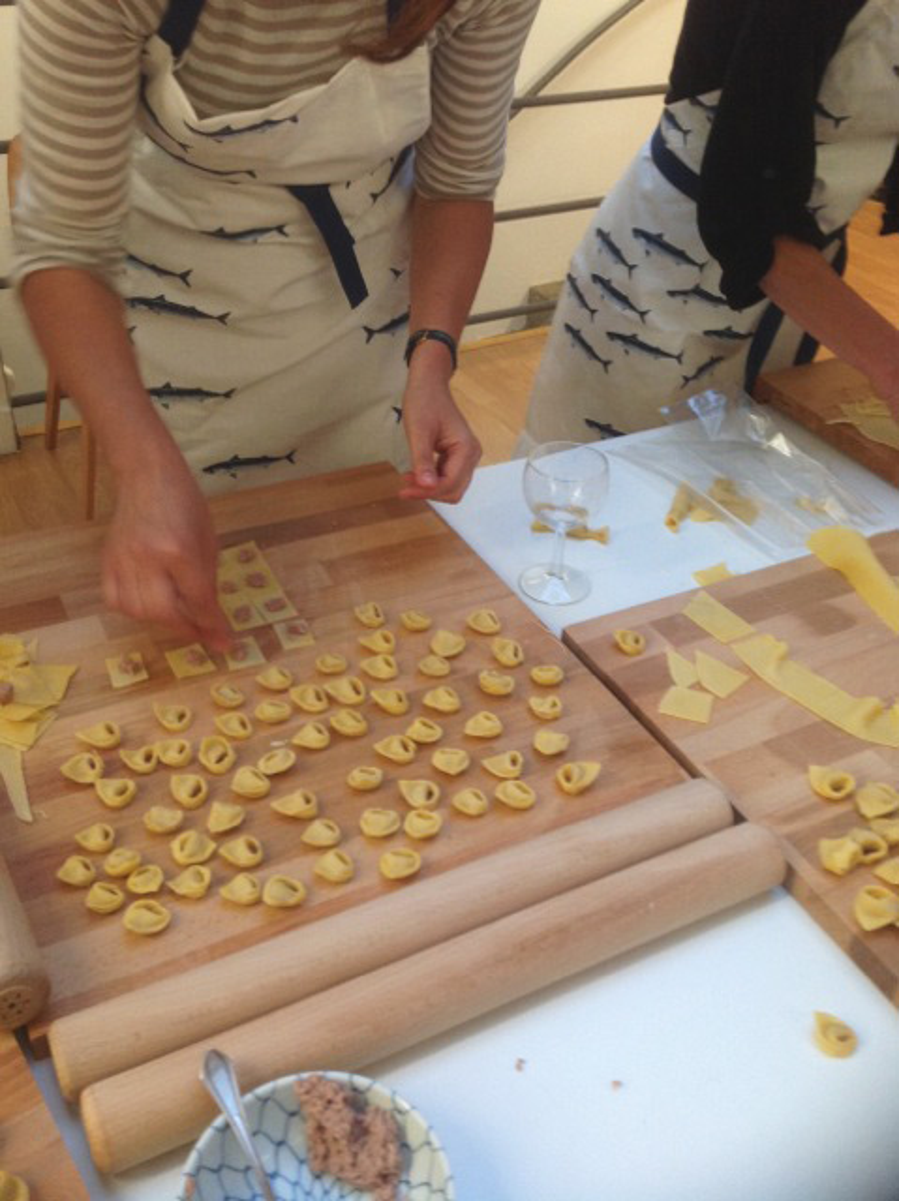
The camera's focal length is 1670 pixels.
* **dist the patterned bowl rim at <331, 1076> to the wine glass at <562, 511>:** 58 cm.
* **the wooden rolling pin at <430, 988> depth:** 102 cm.
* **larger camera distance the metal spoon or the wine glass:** The wine glass.
